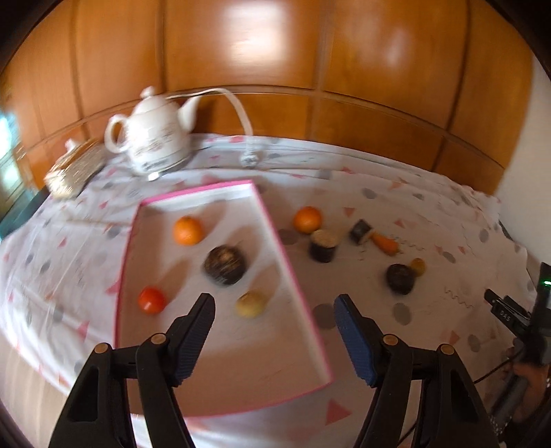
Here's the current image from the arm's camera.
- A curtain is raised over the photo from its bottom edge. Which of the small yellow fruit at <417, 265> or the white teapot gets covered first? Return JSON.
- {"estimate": "the small yellow fruit"}
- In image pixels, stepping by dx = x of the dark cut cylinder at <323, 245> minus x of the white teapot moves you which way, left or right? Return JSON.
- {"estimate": "right"}
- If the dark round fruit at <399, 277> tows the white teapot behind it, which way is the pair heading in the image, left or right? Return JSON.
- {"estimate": "right"}
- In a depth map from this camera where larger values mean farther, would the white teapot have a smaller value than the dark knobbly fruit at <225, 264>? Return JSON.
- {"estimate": "no"}
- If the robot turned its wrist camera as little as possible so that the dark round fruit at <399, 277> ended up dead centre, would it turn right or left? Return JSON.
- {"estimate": "right"}
